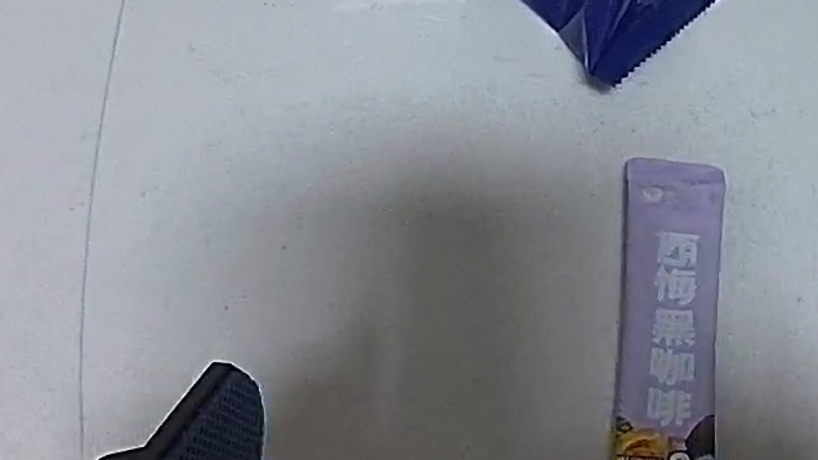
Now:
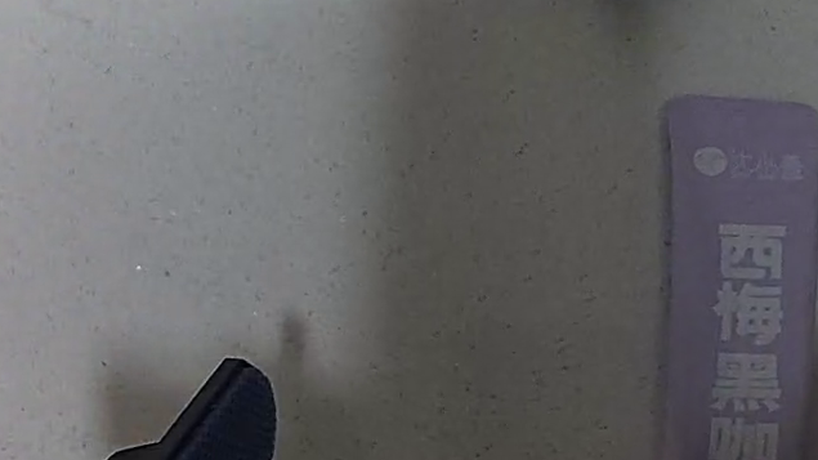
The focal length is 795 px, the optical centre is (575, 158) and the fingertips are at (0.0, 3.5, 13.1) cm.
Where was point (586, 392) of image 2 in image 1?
[571, 334]
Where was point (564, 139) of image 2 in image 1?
[560, 180]
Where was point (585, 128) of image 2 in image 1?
[573, 174]
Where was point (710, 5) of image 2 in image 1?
[655, 105]
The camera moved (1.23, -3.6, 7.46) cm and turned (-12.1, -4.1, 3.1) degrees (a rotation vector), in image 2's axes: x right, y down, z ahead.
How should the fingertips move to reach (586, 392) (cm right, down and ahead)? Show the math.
In image 1: (571, 334)
Lens distortion: small
Without the rotation = (571, 334) rotated by (12.1, 4.1, -3.1) degrees = (632, 162)
Disparity in y = 162 - 392 = -230 px
Pixels from centre = 162 - 158 = 4 px
Depth = (focal length * move down - pixels from centre * move ahead) / disparity = (795 * (-3.6) - 4 * 7.46) / (-230) = (-2862 - 29.84) / (-230) = -2891.84 / (-230) = 12.6 cm
Right of the camera = (x - centre x) * depth / focal length = (586 - 575) * 12.6 / 795 = 0.2 cm
Down from the camera = (y - centre y) * depth / focal length = (392 - 158) * 12.6 / 795 = 3.7 cm
Offset = (right, down, depth) - fingertips = (0.2, 3.7, 12.6) - (0.0, 3.5, 13.1) = (0.2, 0.2, -0.5) cm
Would closing now pinch that exact spot? yes
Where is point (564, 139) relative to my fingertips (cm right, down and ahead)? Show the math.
In image 1: (560, 180)
Lens distortion: small
Without the rotation = (560, 180) rotated by (12.1, 4.1, -3.1) degrees = (614, 10)
Disparity in y = 10 - 139 = -129 px
Pixels from centre = 10 - 158 = -148 px
Depth = (focal length * move down - pixels from centre * move ahead) / disparity = (795 * (-3.6) - (-148) * 7.46) / (-129) = (-2862 - (-1104.08)) / (-129) = -1757.92 / (-129) = 13.6 cm
Right of the camera = (x - centre x) * depth / focal length = (564 - 575) * 13.6 / 795 = -0.2 cm
Down from the camera = (y - centre y) * depth / focal length = (139 - 158) * 13.6 / 795 = -0.3 cm
Offset = (right, down, depth) - fingertips = (-0.2, -0.3, 13.6) - (0.0, 3.5, 13.1) = (-0.2, -3.8, 0.5) cm
Would closing now pinch that exact spot? no
